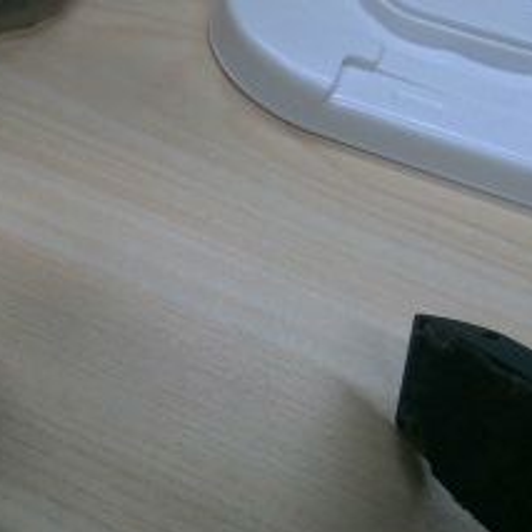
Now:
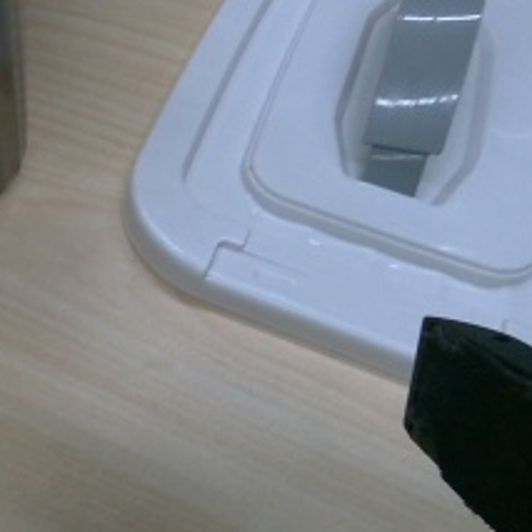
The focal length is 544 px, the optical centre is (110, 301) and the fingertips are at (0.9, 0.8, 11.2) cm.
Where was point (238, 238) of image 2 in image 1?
[370, 53]
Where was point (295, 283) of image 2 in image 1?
[445, 107]
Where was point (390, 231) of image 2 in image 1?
out of view
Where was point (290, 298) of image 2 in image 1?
[441, 124]
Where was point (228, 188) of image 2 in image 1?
[348, 3]
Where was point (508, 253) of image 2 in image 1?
out of view
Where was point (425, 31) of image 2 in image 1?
out of view
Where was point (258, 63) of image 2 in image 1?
out of view
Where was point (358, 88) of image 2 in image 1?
out of view
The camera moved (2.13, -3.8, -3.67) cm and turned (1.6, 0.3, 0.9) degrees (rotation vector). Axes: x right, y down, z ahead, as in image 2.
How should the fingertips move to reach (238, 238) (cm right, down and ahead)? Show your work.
Same point in image 1: (370, 53)
Lens distortion: small
Without the rotation = (370, 53) rotated by (-1.6, -0.3, -0.9) degrees = (360, 68)
Disparity in y = 68 - 238 = -170 px
Pixels from centre = 68 - 301 = -233 px
Depth = (focal length · move down - pixels from centre · move ahead) / disparity = (544 · (-3.8) - (-233) · (-3.67)) / (-170) = (-2067.2 - 855.11) / (-170) = -2922.31 / (-170) = 17.2 cm
Right of the camera = (x - centre x) · depth / focal length = (238 - 110) · 17.2 / 544 = 4.0 cm
Down from the camera = (y - centre y) · depth / focal length = (238 - 301) · 17.2 / 544 = -2.0 cm
Offset = (right, down, depth) - fingertips = (4.0, -2.0, 17.2) - (0.9, 0.8, 11.2) = (3.1, -2.8, 6.0) cm
Between the fingers? no
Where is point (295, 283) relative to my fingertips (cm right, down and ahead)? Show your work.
Same point in image 1: (445, 107)
Lens distortion: small
Without the rotation = (445, 107) rotated by (-1.6, -0.3, -0.9) degrees = (435, 119)
Disparity in y = 119 - 283 = -164 px
Pixels from centre = 119 - 301 = -182 px
Depth = (focal length · move down - pixels from centre · move ahead) / disparity = (544 · (-3.8) - (-182) · (-3.67)) / (-164) = (-2067.2 - 667.94) / (-164) = -2735.14 / (-164) = 16.7 cm
Right of the camera = (x - centre x) · depth / focal length = (295 - 110) · 16.7 / 544 = 5.7 cm
Down from the camera = (y - centre y) · depth / focal length = (283 - 301) · 16.7 / 544 = -0.6 cm
Offset = (right, down, depth) - fingertips = (5.7, -0.6, 16.7) - (0.9, 0.8, 11.2) = (4.8, -1.4, 5.5) cm
Between the fingers? no
